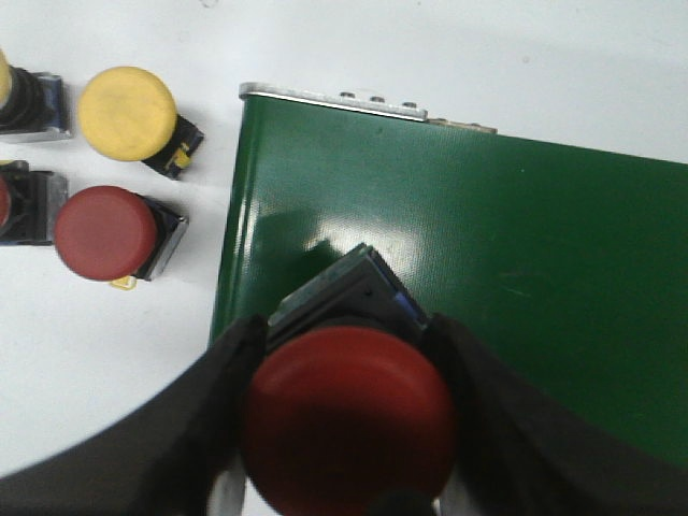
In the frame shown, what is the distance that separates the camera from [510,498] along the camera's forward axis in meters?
0.065

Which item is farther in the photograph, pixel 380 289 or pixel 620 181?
pixel 620 181

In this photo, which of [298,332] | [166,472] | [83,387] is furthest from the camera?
[83,387]

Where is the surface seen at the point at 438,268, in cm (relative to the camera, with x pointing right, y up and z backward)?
(4.1, -1.4, -23.3)

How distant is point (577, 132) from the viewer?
31.4cm

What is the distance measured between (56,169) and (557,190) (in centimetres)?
25.1

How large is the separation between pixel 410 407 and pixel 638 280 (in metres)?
0.195

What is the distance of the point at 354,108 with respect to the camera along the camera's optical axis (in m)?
0.226

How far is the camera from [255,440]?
0.092 metres

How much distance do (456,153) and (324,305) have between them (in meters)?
0.127

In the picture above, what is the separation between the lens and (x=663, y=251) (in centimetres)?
24.4

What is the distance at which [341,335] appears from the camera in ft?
0.312

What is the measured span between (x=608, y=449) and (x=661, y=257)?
0.707 ft

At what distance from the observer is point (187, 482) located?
0.068 m

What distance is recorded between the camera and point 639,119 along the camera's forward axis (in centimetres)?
31.8

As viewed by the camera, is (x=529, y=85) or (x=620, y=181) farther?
(x=529, y=85)

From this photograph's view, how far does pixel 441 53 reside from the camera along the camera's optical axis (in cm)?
30.5

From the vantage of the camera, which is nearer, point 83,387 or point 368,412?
point 368,412

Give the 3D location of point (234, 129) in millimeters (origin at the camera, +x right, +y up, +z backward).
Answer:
(-60, 58, -291)

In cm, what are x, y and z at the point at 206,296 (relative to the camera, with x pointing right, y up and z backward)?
(-7.5, -3.3, -28.9)

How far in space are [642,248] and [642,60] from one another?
0.460 ft

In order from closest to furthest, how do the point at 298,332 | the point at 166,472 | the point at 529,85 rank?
the point at 166,472, the point at 298,332, the point at 529,85

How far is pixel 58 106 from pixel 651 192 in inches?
11.19
